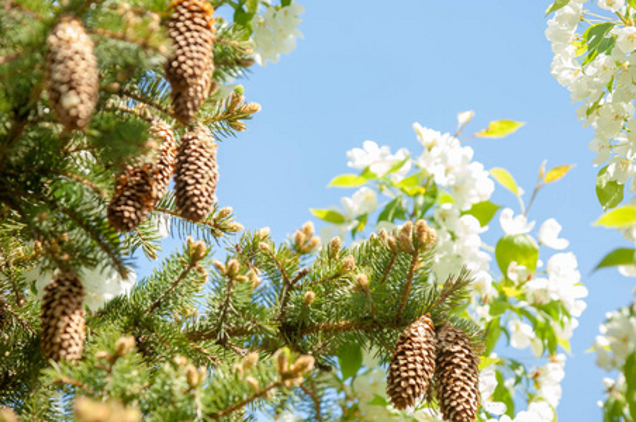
[request] Does the conifer twig located at (408, 284) appear closer to the camera than the pine cone located at (72, 73) in this picture?
A. No B. Yes
[reply] A
[request] depth of the spot at (297, 245)
A. 38.6 in B. 22.8 in
[reply] A
[request] I want to know how far the spot at (182, 16) is from the camera.
A. 32.8 in B. 70.1 in
[reply] A
[request] What's the length of the vector from the pine cone located at (72, 73) to the conifer twig located at (408, 284)?
A. 29.4 in B. 14.3 in
[reply] B
[request] Where along the depth axis is the spot at (622, 325), counting from the camera?
A. 30.2 in B. 47.1 in C. 19.3 in D. 73.7 in
[reply] A
[request] How far does the spot at (182, 16) sit from the spot at (622, 325)?
A. 16.4 in B. 11.3 in
[reply] A
[request] Distance of the spot at (518, 239) from the lens?
A. 43.5 in B. 71.7 in
[reply] A
